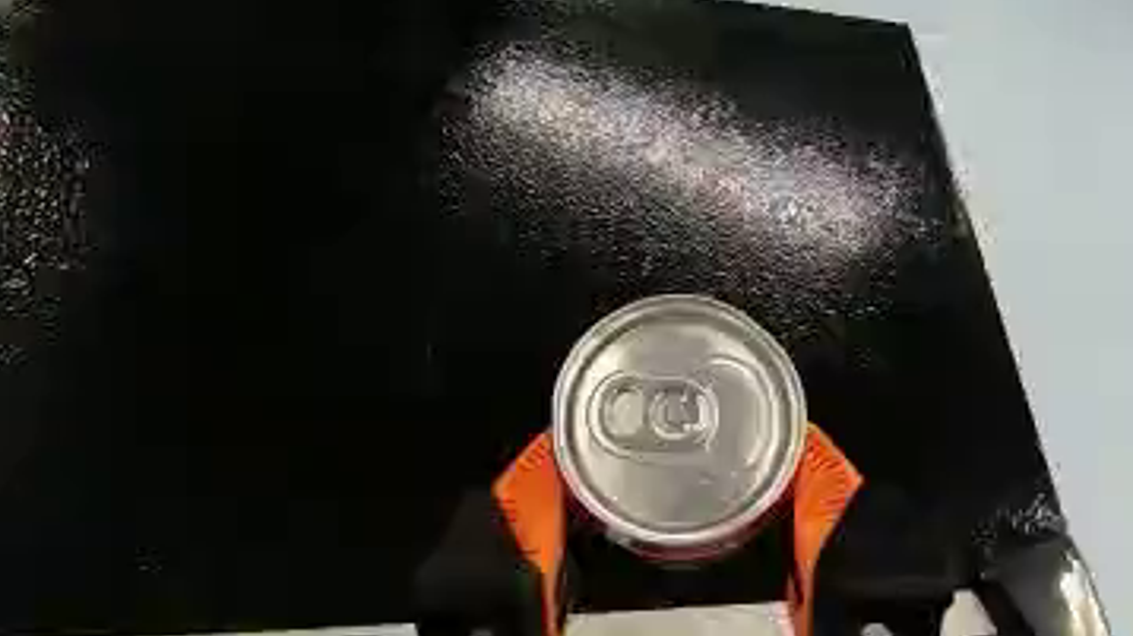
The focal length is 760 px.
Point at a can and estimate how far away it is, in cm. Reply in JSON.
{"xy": [682, 397], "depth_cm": 17.4}
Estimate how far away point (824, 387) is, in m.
0.34
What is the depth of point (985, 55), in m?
1.83
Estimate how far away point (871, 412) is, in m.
0.34
